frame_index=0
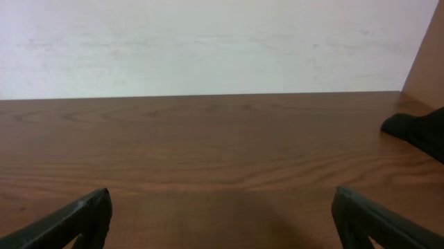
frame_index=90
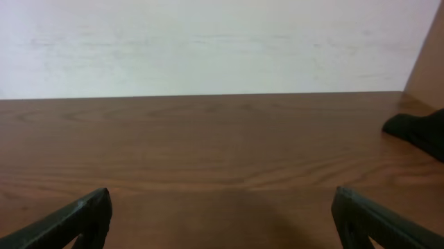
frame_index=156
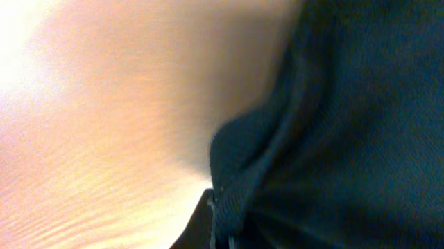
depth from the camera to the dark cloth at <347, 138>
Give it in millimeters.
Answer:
118 mm
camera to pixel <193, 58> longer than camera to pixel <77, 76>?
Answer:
No
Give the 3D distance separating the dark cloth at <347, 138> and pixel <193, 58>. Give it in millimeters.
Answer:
92 mm
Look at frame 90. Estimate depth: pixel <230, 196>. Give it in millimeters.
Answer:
310 mm
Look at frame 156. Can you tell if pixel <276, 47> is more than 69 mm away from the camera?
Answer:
Yes
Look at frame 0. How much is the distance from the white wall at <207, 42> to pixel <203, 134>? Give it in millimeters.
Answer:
234 mm
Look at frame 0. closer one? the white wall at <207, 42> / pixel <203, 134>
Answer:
Pixel <203, 134>
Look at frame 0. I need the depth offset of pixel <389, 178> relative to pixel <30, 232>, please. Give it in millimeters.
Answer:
278 mm
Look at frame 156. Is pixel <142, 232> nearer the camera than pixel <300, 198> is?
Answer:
No
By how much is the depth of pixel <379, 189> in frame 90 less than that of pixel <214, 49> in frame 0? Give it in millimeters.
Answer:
226 mm
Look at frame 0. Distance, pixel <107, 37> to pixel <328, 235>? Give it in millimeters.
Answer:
576 mm
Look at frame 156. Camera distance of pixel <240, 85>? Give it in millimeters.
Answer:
113 mm
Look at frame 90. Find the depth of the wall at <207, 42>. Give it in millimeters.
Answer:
538 mm
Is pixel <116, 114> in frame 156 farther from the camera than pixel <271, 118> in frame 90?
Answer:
No
